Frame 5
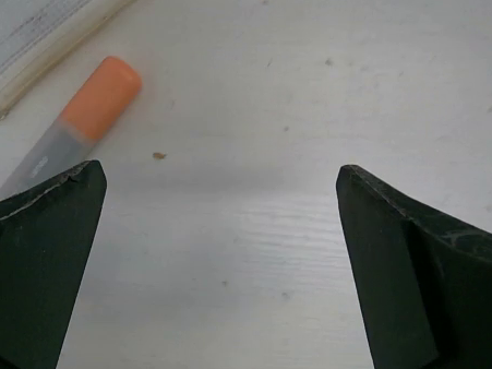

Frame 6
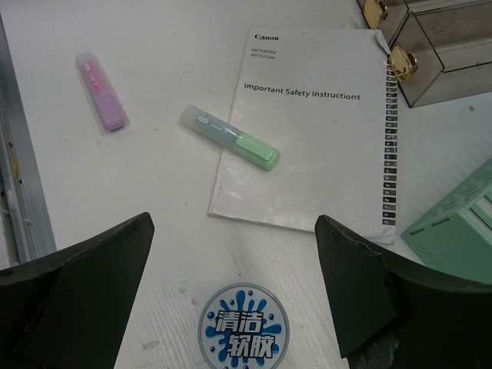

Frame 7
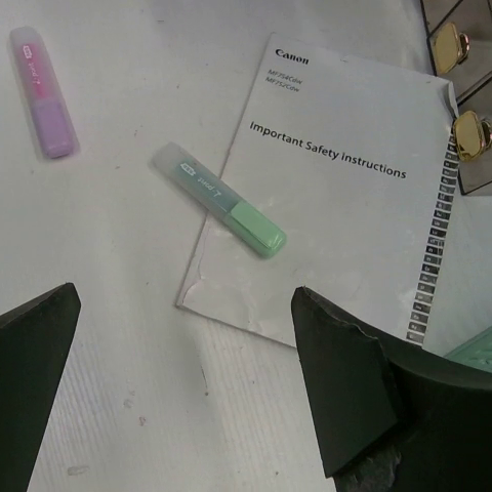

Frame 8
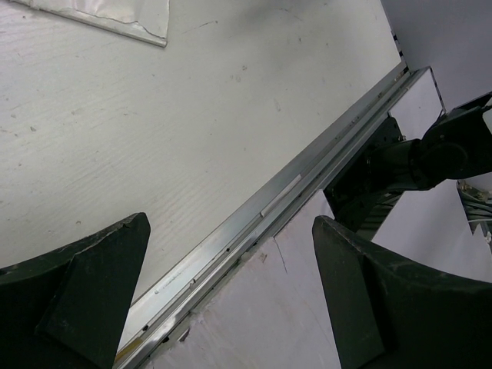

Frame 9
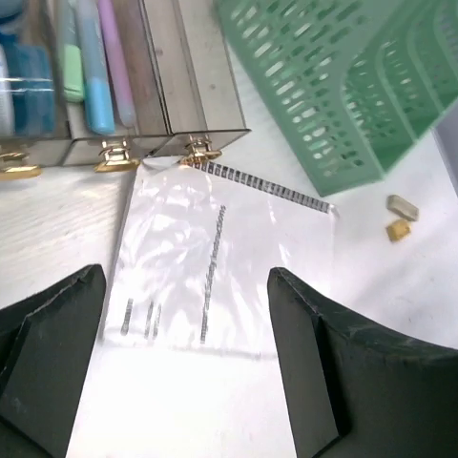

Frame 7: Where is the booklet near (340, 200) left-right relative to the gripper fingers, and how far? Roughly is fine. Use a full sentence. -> With respect to the gripper tips, the lateral displacement of the booklet near (340, 200) is 5 inches right.
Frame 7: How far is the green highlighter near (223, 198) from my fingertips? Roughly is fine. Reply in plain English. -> Distance from the fingertips to the green highlighter near (223, 198): 6 inches.
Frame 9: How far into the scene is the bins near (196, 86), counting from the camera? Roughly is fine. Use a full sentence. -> Along the camera's viewing axis, the bins near (196, 86) are 15 inches out.
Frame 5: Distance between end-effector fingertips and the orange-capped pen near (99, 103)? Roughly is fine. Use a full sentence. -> The separation between the fingertips and the orange-capped pen near (99, 103) measures 4 inches.
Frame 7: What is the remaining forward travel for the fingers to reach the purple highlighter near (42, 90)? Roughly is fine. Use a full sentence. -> The gripper's remaining advance to be level with the purple highlighter near (42, 90) is 8 inches.
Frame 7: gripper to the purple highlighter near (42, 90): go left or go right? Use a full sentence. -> Relative to the gripper, the purple highlighter near (42, 90) is on the left.
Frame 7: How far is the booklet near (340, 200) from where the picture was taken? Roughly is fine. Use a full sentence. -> The booklet near (340, 200) is at a depth of 13 inches.
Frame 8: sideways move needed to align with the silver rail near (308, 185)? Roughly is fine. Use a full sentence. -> Lining my fingers up with the silver rail near (308, 185) takes a sideways move of 3 inches right.
